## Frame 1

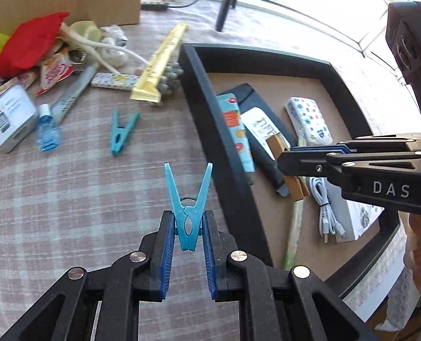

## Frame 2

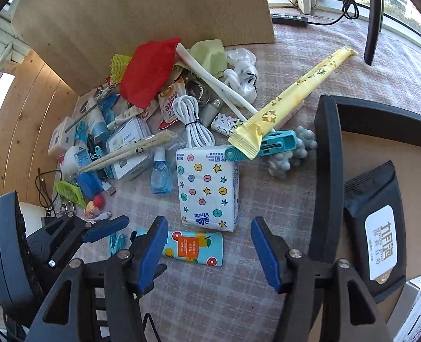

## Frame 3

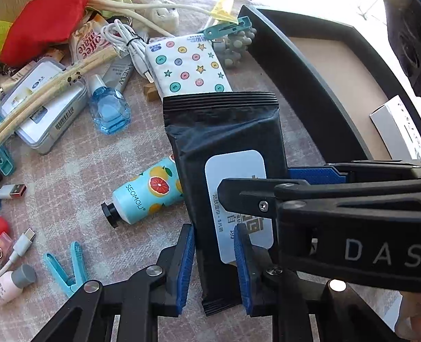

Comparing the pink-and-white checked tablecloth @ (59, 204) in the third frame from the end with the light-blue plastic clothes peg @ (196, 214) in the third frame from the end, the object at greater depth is the pink-and-white checked tablecloth.
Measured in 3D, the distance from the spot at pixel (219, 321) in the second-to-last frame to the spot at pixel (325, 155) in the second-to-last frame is 196 millimetres.
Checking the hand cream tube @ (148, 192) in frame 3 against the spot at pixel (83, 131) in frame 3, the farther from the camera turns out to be the spot at pixel (83, 131) in frame 3.
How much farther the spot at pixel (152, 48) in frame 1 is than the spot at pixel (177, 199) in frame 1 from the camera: 140 millimetres.
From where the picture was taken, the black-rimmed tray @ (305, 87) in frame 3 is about 180 millimetres away.
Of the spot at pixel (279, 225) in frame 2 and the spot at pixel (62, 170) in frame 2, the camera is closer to the spot at pixel (279, 225) in frame 2.
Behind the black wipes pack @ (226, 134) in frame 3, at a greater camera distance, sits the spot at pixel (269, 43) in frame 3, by 72 millimetres.
